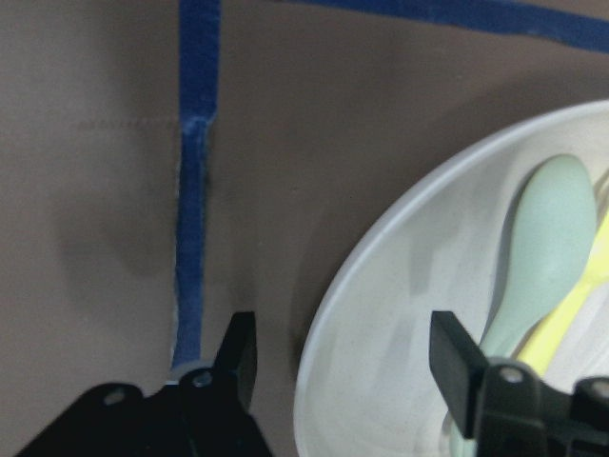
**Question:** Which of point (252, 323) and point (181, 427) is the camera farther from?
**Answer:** Point (252, 323).

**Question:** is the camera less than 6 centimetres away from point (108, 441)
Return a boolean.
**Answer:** False

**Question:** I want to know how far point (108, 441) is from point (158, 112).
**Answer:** 8.1 centimetres.

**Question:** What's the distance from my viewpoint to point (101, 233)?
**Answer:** 13.2 centimetres.

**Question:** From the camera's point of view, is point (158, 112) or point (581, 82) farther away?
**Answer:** Point (581, 82).

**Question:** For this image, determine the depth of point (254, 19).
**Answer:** 11.9 centimetres.

